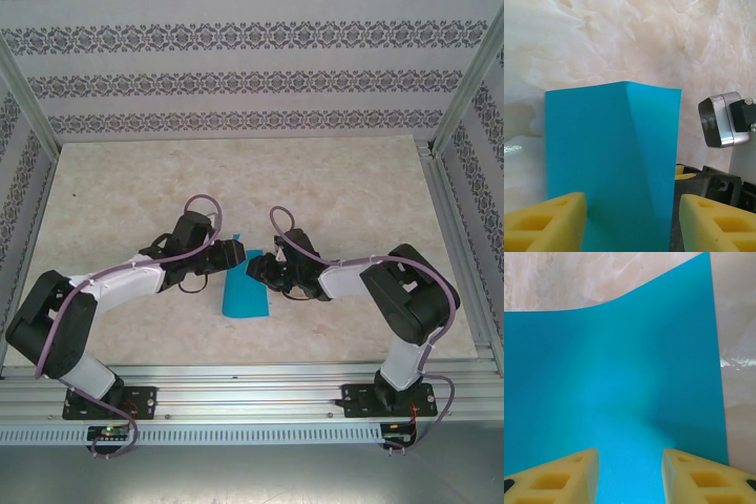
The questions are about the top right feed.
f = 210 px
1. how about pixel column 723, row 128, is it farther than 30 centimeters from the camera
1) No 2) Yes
1) No
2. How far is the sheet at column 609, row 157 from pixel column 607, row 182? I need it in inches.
0.4 inches.
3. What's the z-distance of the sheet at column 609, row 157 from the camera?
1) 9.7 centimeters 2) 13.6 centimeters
1) 9.7 centimeters
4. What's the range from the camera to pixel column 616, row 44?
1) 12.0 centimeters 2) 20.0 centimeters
2) 20.0 centimeters
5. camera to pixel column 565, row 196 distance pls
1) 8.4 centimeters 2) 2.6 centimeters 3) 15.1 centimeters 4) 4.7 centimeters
1) 8.4 centimeters
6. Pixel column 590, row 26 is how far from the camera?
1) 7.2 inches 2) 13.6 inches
1) 7.2 inches
